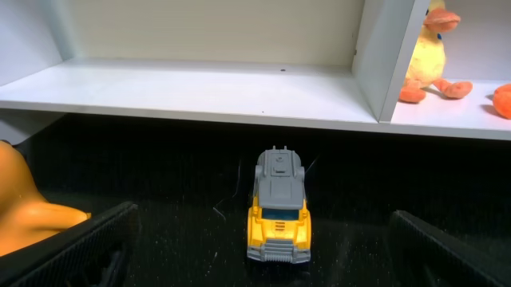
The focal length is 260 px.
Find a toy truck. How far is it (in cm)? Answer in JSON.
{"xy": [279, 215], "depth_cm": 22.2}
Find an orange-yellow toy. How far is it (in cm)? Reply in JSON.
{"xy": [34, 219], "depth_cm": 19.5}
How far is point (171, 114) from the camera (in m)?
0.320
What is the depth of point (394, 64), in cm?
25.5
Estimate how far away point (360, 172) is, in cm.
35.4
